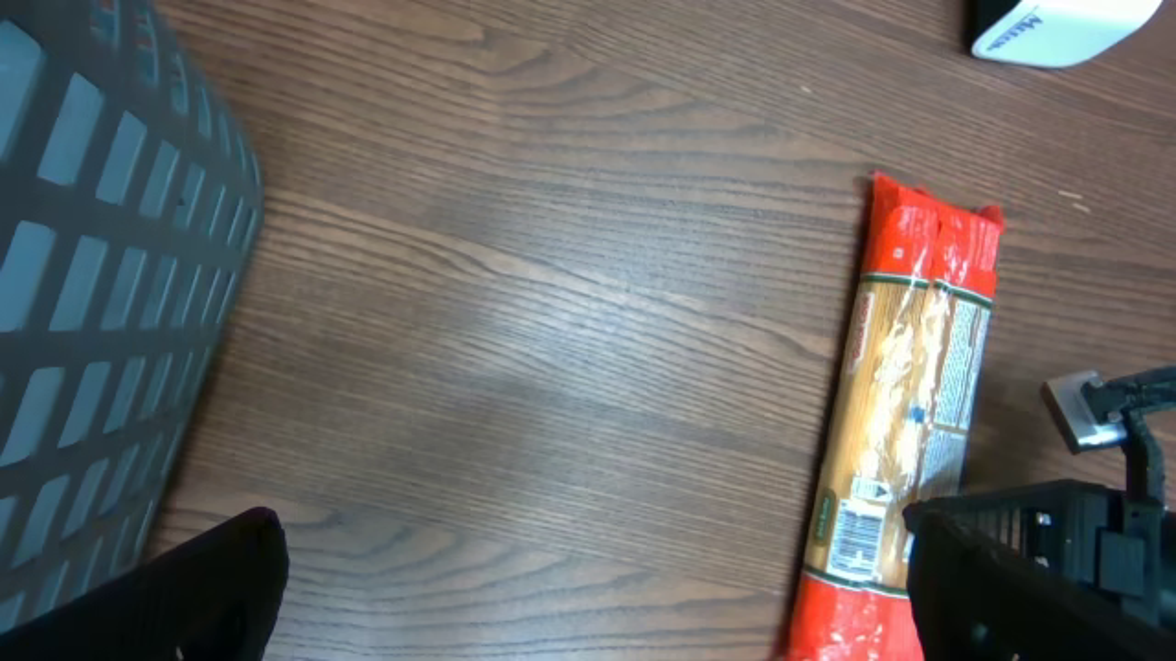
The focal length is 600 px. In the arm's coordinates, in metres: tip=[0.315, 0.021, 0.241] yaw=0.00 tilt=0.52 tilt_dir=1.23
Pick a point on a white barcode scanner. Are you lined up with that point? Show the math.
White barcode scanner: at (1039, 33)
Spot straight below the gripper: (506, 403)
Error right in the image ≈ 0.323 m
Error up in the image ≈ 0.231 m
Image right, in the arm's axes = (cos(yaw), sin(yaw)) = (cos(0.00), sin(0.00)) = (1.000, 0.000)
Image up, in the arm's axes = (-sin(yaw), cos(yaw)) = (0.000, 1.000)
Move = error right * image right + error up * image up = 0.323 * (1.000, 0.000) + 0.231 * (0.000, 1.000) = (0.323, 0.231) m
Target = tip + move = (0.315, 0.021) + (0.323, 0.231) = (0.638, 0.252) m
Distance to move = sqrt(0.323^2 + 0.231^2) = 0.397 m
Lined up (within 0.02 m)? 0.397 >= 0.02, so no
